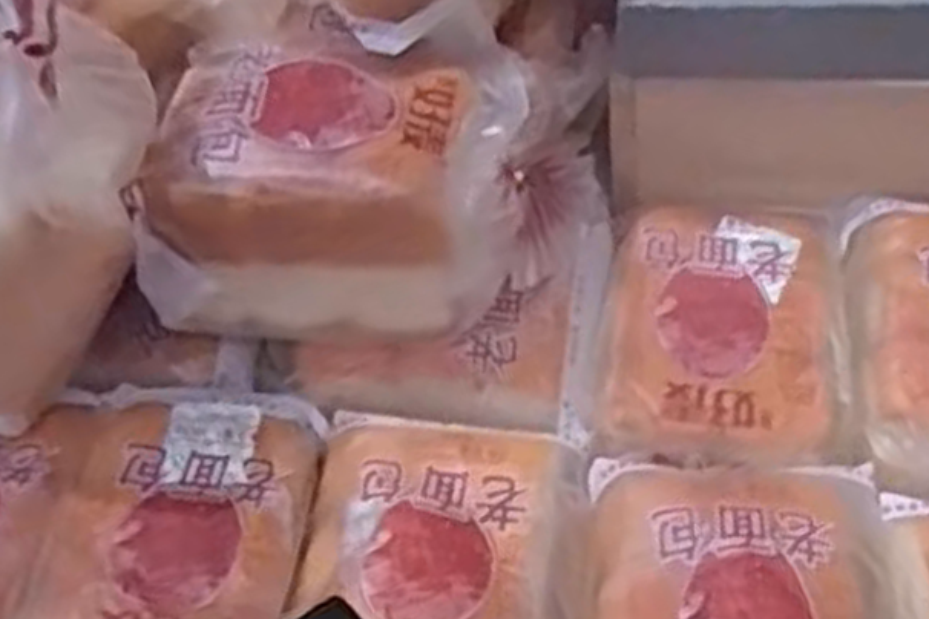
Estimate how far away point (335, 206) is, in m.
0.605
